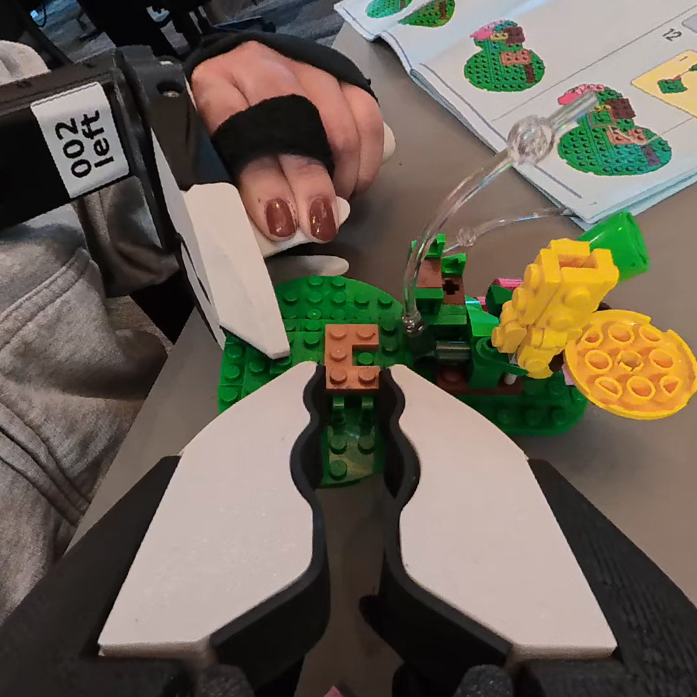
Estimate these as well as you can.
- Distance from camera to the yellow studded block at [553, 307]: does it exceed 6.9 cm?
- Yes.
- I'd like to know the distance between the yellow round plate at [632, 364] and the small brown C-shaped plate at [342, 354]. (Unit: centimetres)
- The straight-line distance between the yellow round plate at [632, 364] and the small brown C-shaped plate at [342, 354] is 7.0 cm.
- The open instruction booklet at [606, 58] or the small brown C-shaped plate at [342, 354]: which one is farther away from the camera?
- Seen from the camera, of the open instruction booklet at [606, 58] and the small brown C-shaped plate at [342, 354] the further one is the open instruction booklet.
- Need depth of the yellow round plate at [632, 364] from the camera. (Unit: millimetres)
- The camera is separated from the yellow round plate at [632, 364] by 116 mm.
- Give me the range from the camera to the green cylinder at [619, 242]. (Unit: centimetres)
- The green cylinder at [619, 242] is at a depth of 10.6 cm.
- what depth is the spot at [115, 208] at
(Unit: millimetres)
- From where the picture was taken, the spot at [115, 208] is about 323 mm away.
